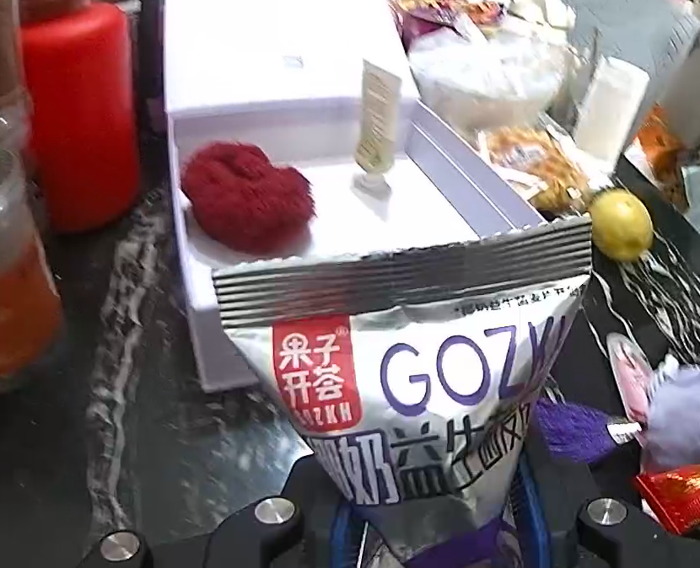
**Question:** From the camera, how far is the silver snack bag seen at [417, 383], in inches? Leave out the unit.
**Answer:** 3.1

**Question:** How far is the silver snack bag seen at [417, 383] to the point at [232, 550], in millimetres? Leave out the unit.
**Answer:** 40

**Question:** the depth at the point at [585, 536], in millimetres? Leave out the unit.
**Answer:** 71

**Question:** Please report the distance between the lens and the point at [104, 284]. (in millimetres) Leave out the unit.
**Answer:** 317

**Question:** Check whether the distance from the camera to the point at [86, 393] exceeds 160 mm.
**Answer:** Yes.

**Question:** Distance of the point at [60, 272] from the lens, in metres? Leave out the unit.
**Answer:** 0.321

